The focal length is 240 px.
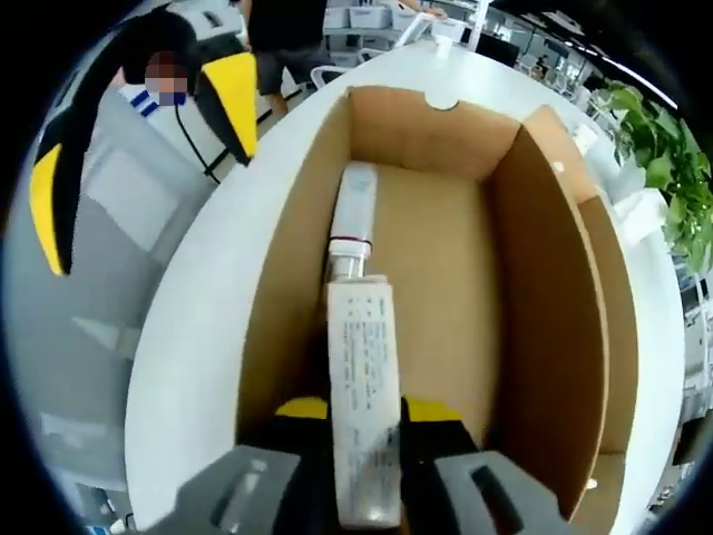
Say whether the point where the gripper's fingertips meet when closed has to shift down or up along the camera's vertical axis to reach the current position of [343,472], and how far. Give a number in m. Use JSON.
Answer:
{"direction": "down", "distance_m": 0.018}

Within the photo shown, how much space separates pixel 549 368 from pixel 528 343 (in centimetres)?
2.8

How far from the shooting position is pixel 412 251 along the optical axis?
17.8 centimetres

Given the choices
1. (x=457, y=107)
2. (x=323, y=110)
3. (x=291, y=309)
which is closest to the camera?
(x=291, y=309)

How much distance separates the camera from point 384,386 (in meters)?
0.087

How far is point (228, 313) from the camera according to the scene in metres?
0.159

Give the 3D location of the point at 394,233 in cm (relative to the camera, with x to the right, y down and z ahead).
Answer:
(2.2, -4.3, 18.3)

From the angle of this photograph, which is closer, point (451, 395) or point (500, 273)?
point (451, 395)

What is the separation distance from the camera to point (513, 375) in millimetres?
139

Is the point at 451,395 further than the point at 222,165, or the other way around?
the point at 222,165

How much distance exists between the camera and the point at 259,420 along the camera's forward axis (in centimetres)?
7.7

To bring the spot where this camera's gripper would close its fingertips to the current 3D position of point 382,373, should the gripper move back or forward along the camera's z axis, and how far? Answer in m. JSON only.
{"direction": "back", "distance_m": 0.039}

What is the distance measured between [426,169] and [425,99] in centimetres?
8.0

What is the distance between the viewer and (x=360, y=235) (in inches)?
5.95

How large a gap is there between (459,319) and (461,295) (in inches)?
0.73

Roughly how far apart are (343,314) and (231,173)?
0.236 m

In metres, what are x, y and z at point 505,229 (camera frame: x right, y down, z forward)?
(0.121, -0.051, 0.177)

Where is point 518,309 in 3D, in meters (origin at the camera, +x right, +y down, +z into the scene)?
(0.114, 0.017, 0.150)

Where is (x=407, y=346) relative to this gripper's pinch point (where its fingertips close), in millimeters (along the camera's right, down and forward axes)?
(16, -15, 25)

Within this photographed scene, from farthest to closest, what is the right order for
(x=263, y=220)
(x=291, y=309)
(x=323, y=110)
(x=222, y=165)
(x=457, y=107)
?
(x=222, y=165) > (x=323, y=110) > (x=263, y=220) > (x=457, y=107) > (x=291, y=309)

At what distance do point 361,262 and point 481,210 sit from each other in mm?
136

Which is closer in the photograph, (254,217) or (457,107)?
(457,107)

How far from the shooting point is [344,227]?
0.152 metres

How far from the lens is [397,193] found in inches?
7.85

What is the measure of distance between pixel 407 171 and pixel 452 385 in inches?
7.72

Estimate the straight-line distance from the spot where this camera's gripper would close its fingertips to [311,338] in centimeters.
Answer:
5.7

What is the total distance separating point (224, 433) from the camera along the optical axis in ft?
0.413
